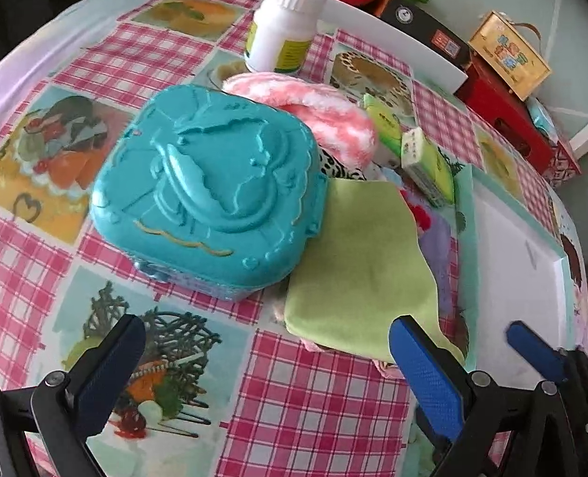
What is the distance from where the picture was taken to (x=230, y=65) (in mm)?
244

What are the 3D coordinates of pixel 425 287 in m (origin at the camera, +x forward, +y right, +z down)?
(0.144, 0.072, 0.027)

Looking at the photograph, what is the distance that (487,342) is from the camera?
214mm

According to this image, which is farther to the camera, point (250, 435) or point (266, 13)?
point (266, 13)

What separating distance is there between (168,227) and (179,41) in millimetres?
267

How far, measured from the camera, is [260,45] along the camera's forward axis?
0.215 m

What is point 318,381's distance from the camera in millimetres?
161

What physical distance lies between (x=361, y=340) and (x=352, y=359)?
0.147 ft

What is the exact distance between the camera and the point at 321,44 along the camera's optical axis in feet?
1.013

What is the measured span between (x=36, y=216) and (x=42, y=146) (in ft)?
0.196

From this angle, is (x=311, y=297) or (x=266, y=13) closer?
(x=311, y=297)

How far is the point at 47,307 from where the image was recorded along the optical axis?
121 mm

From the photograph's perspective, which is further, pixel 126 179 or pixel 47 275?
pixel 47 275

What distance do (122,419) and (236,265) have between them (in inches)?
4.68

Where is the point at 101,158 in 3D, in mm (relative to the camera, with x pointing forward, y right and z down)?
(164, -133, -56)

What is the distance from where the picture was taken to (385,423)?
0.528 ft

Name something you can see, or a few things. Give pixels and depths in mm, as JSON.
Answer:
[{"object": "fluffy pink cloth", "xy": [328, 110], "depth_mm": 165}, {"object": "counter", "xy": [305, 420], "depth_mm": 148}, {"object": "teal plastic case", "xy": [205, 190], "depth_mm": 88}, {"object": "light green cloth", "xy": [361, 260], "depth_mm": 134}, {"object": "white bottle", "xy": [286, 25], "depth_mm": 192}]

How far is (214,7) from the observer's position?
0.279m
